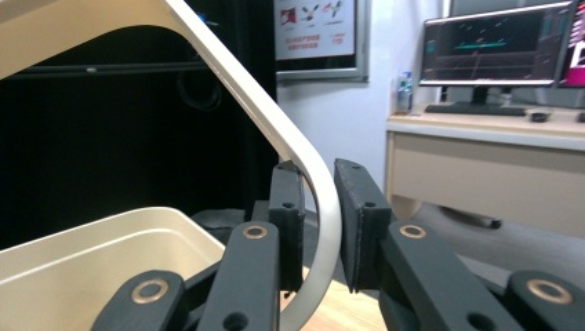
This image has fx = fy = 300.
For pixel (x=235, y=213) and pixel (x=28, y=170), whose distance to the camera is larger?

pixel (x=235, y=213)

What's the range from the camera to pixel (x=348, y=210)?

0.3 ft

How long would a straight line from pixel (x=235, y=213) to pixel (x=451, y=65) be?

4.9 ft

